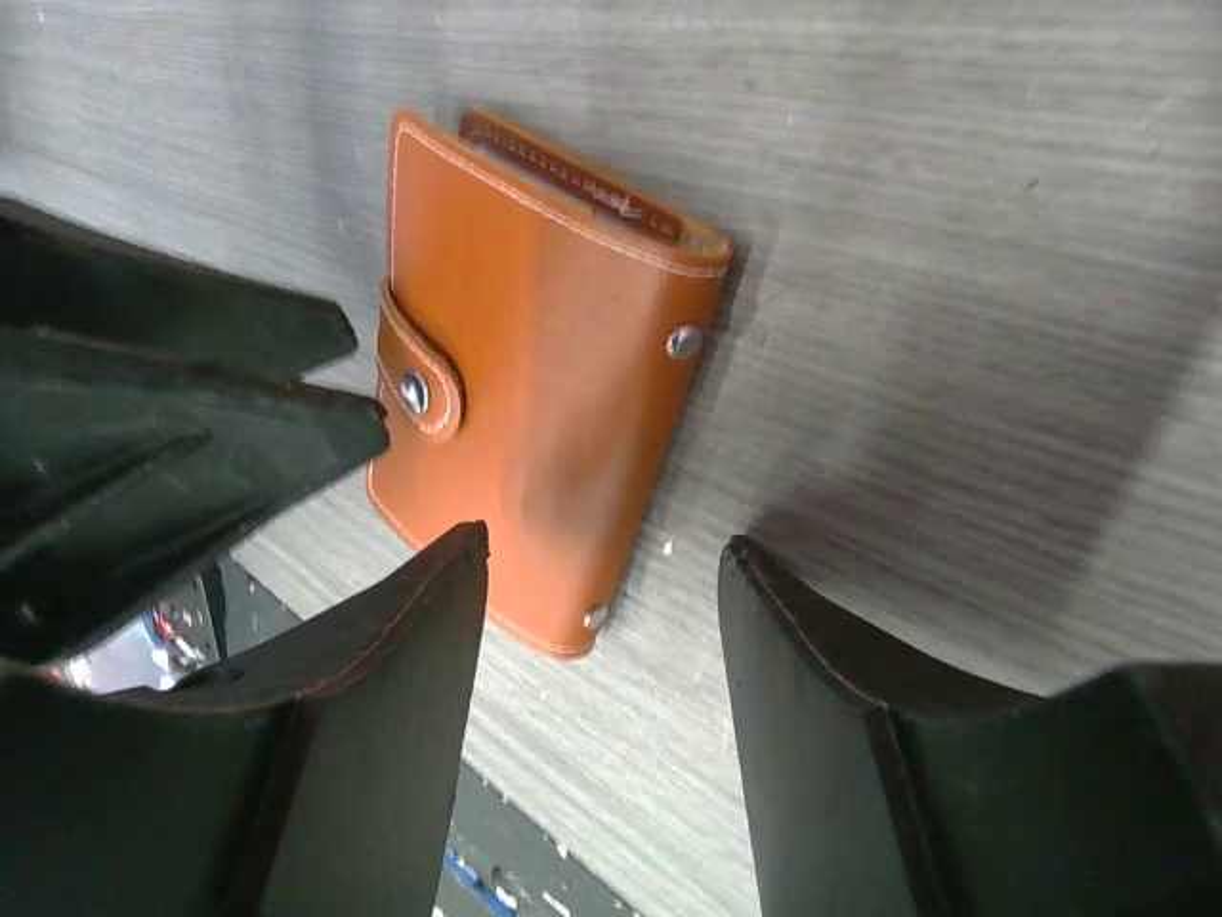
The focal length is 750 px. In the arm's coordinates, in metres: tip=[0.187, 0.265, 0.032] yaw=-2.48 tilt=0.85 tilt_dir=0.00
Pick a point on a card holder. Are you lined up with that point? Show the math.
Card holder: pixel (548, 295)
Where the gripper would land if it went straight down: (618, 538)
Error right in the picture ~ -0.009 m
Error up in the picture ~ 0.049 m
Picture right, in the arm's axes = (cos(yaw), sin(yaw)) = (cos(-2.48), sin(-2.48)) = (-0.789, -0.614)
Picture up, in the arm's axes = (-sin(yaw), cos(yaw)) = (0.614, -0.789)
Move = error right * picture right + error up * picture up = -0.009 * (-0.789, -0.614) + 0.049 * (0.614, -0.789) = (0.037, -0.033) m
Target = tip + move = (0.187, 0.265) + (0.037, -0.033) = (0.224, 0.232) m
Length of the move = sqrt(0.037**2 + (-0.033)**2) = 0.050 m
Lined up (within 0.02 m)? 0.050 >= 0.02, so no
